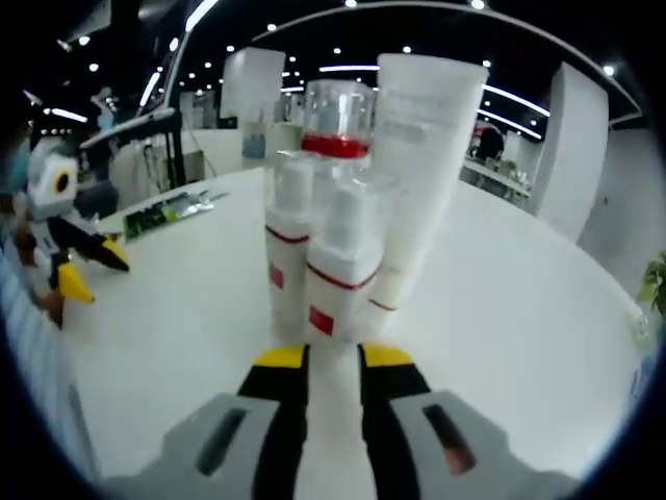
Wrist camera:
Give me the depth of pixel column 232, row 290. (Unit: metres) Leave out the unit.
0.187
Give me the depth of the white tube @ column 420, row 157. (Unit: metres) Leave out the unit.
0.095
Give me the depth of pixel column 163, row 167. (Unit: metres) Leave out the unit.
1.238
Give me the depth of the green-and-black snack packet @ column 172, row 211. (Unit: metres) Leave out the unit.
0.289
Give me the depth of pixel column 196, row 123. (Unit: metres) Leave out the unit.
3.485
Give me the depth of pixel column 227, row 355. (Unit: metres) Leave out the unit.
0.132
